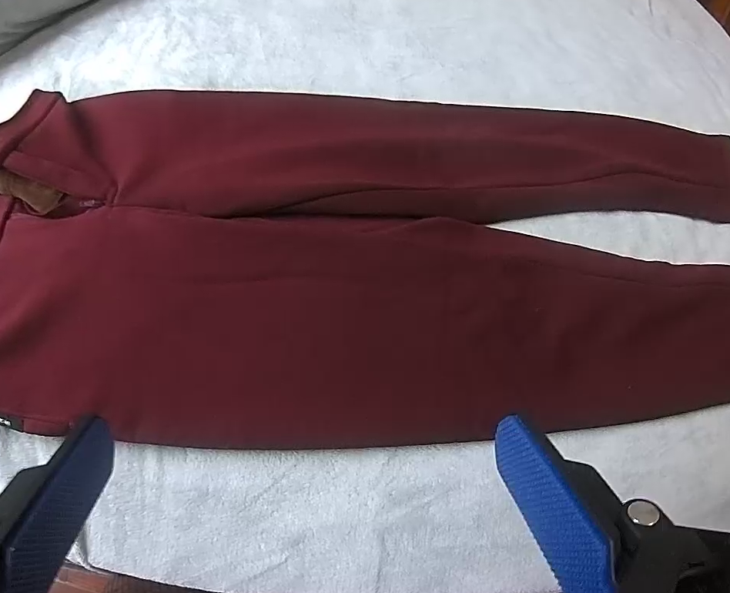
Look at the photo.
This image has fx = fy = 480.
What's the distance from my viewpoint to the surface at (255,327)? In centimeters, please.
32.6 centimeters.
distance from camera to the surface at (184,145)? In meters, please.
0.403 meters.
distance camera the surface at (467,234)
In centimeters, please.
38.4 centimeters.
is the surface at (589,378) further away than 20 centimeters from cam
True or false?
True.
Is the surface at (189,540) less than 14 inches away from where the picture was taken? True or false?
True.
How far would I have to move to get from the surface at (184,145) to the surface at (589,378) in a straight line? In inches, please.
15.7 inches.
